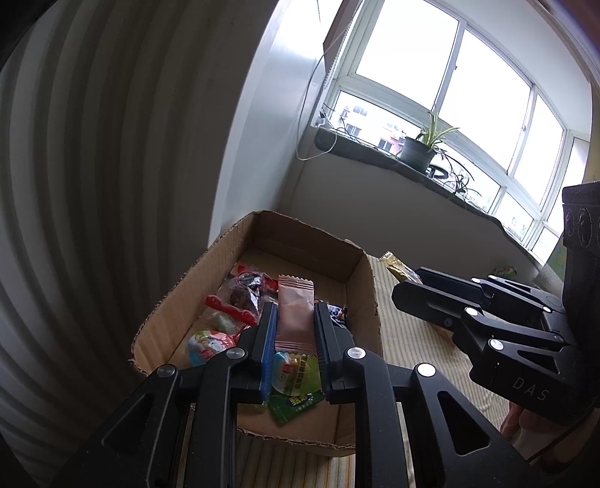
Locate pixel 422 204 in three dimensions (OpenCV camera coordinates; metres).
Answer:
(0.480, -0.173, 0.771)

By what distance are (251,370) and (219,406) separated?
0.02 meters

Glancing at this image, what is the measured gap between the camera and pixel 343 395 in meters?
0.06

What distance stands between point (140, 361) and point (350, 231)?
827 mm

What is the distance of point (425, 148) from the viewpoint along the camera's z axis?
2.390 feet

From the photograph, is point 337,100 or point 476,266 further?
point 337,100

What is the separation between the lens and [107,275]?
22.2 cm

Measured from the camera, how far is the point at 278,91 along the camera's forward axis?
241mm

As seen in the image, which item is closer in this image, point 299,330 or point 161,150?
point 299,330

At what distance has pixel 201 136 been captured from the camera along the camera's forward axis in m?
0.15

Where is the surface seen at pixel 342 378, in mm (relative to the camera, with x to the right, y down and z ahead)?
(16, 44, 70)

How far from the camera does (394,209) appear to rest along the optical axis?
797 millimetres

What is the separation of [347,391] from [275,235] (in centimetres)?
27.4

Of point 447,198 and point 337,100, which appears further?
point 337,100

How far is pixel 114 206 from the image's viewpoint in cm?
19.4

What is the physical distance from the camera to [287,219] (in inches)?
12.31

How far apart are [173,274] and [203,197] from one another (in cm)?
10.7

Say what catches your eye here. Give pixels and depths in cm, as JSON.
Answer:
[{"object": "pink packet", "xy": [294, 317], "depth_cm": 11.9}, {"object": "green packet", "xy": [296, 402], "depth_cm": 15.7}, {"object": "potted plant", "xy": [422, 148], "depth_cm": 73.2}]
